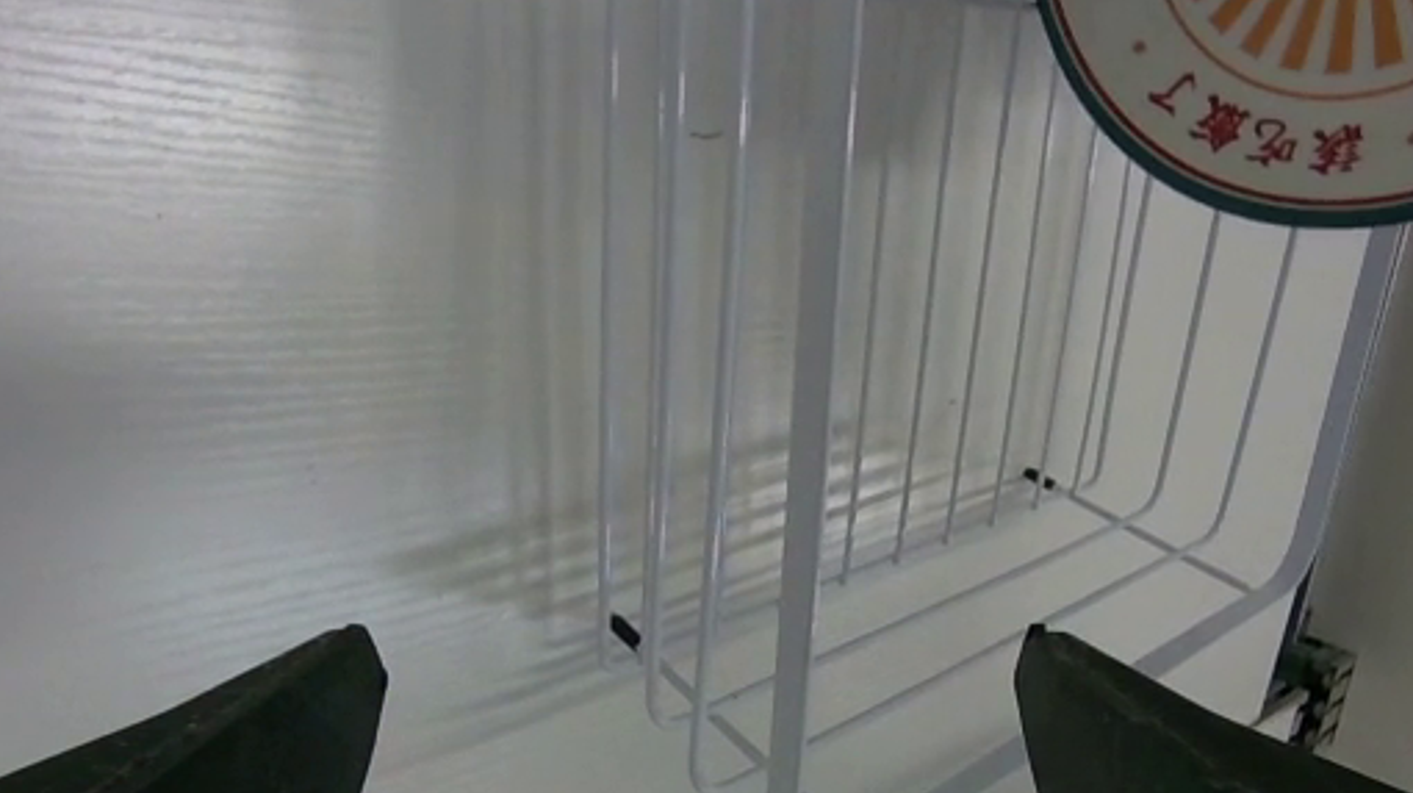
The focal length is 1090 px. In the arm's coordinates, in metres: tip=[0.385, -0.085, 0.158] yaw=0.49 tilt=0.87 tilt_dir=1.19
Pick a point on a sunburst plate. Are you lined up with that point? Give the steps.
Sunburst plate: pixel (1286, 42)
Going straight down, the gripper lands at: (280, 430)
Offset right in the image ≈ 0.264 m
Offset up in the image ≈ 0.087 m
Image right, in the arm's axes = (cos(yaw), sin(yaw)) = (cos(0.49), sin(0.49)) = (0.882, 0.471)
Image up, in the arm's axes = (-sin(yaw), cos(yaw)) = (-0.471, 0.882)
Move = offset right * image right + offset up * image up = 0.264 * (0.882, 0.471) + 0.087 * (-0.471, 0.882) = (0.192, 0.201) m
Goal = tip + move = (0.385, -0.085) + (0.192, 0.201) = (0.577, 0.116) m
Distance to move = sqrt(0.192^2 + 0.201^2) = 0.278 m
Lined up (within 0.02 m)? 0.278 >= 0.02, so no
